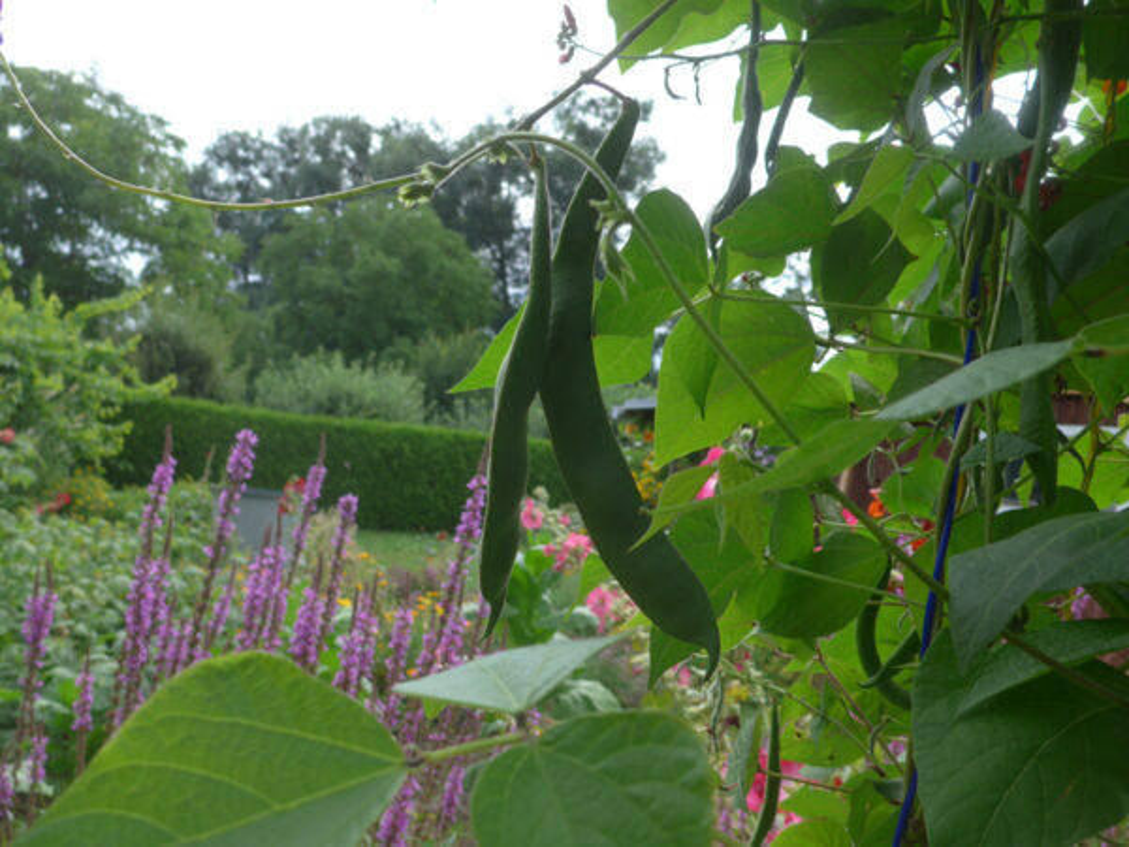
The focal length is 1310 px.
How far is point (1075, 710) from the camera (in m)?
0.46
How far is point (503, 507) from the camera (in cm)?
49.5
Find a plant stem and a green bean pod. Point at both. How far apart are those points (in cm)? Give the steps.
Plant stem: at (471, 748), depth ~ 34.1 cm
Green bean pod: at (597, 435), depth ~ 50.9 cm
Gap across the image ~ 8.8 cm
Depth gap = 50.9 - 34.1 = 16.8 cm
Total distance = sqrt(gap across the image**2 + depth gap**2) = sqrt(8.8**2 + 16.8**2) = 19.0 cm
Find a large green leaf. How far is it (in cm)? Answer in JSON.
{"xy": [507, 676], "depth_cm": 37.6}
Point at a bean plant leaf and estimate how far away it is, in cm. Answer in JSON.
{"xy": [793, 467], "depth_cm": 38.8}
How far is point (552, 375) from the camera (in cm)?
52.1
